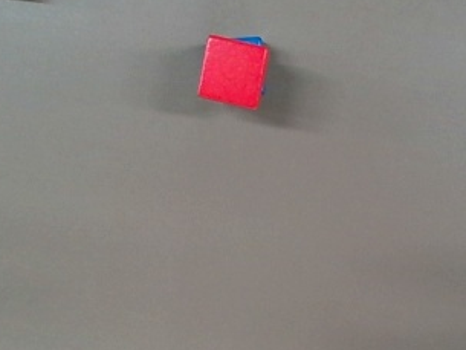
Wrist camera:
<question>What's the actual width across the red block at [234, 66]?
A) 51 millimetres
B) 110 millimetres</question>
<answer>A) 51 millimetres</answer>
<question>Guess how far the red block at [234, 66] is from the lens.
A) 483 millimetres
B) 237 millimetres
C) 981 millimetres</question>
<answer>A) 483 millimetres</answer>
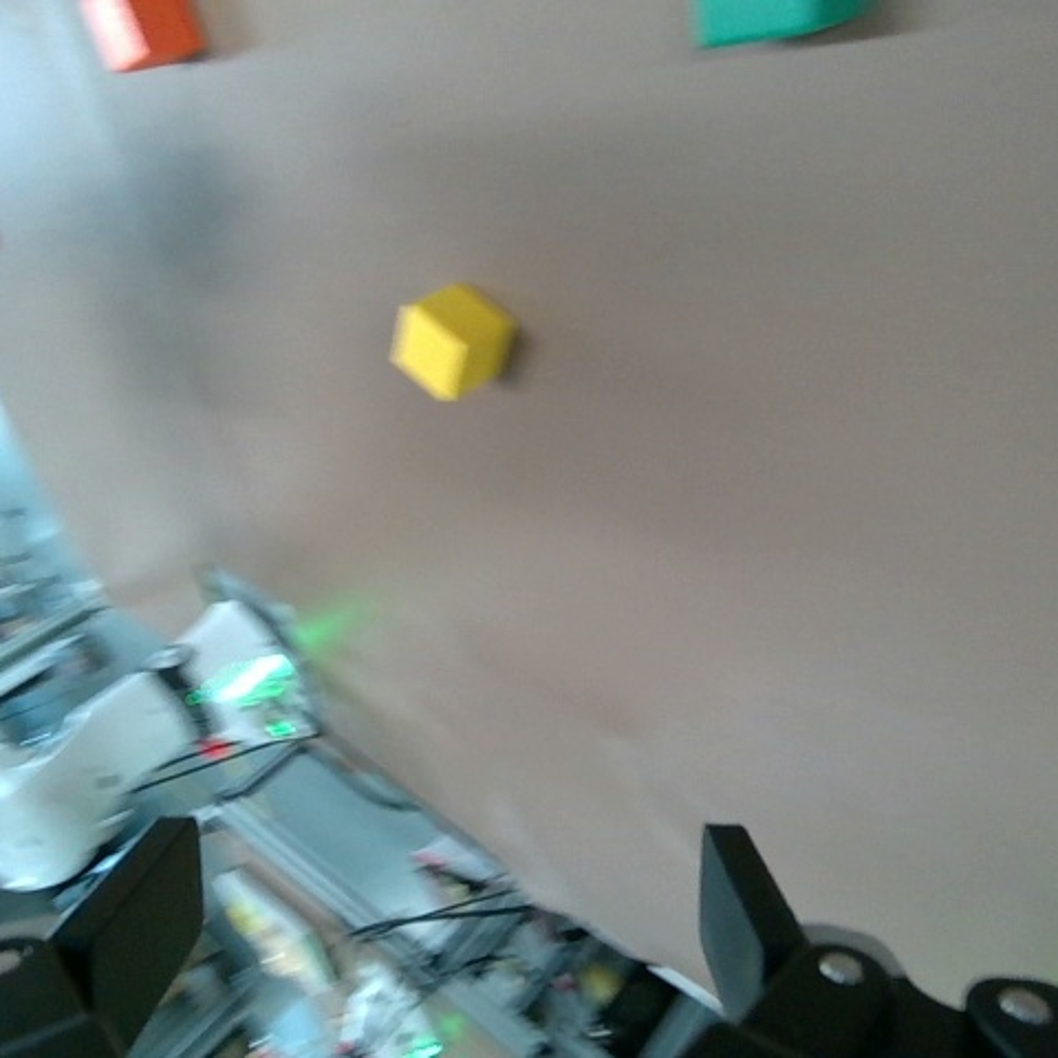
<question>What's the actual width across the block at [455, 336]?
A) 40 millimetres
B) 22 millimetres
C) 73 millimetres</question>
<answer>C) 73 millimetres</answer>
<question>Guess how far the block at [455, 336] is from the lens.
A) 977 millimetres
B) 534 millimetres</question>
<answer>B) 534 millimetres</answer>
